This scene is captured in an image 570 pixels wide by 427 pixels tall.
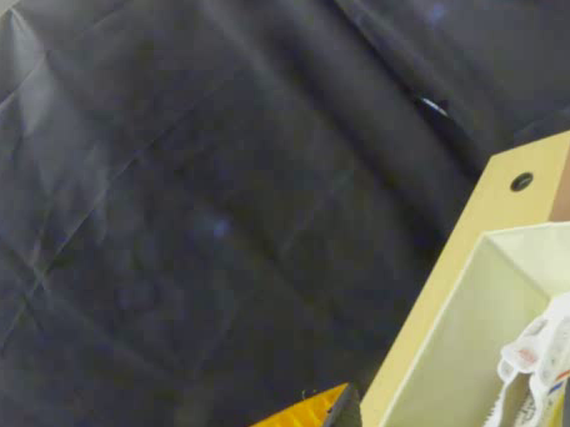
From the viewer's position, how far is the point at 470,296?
1.268ft

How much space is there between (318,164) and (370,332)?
1.593ft

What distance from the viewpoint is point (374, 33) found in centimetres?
106.9

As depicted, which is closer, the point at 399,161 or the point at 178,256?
the point at 178,256

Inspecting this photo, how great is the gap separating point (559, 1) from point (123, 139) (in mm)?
1034

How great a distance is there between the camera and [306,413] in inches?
4.61

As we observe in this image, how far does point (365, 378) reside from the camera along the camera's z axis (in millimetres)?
909

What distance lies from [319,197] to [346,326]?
13.94 inches

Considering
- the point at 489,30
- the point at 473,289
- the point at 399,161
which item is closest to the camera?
the point at 473,289

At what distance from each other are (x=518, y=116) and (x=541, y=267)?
776 millimetres

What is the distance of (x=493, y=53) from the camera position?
34.63 inches

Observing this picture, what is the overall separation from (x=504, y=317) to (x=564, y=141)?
21.31 inches

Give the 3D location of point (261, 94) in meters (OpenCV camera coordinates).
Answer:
(-0.078, -0.334, 0.999)

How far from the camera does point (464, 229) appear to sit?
774 millimetres

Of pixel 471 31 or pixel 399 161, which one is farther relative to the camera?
pixel 399 161

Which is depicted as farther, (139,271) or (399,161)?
(399,161)

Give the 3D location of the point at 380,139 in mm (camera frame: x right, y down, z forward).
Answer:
(247, -230, 1068)

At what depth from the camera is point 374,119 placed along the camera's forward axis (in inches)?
41.81

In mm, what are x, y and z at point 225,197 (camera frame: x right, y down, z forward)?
(-137, -40, 929)

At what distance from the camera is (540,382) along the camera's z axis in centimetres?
29.5

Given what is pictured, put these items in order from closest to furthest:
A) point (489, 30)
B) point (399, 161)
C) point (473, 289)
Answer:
point (473, 289), point (489, 30), point (399, 161)

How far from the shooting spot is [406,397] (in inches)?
13.41

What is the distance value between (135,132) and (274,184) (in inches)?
14.54
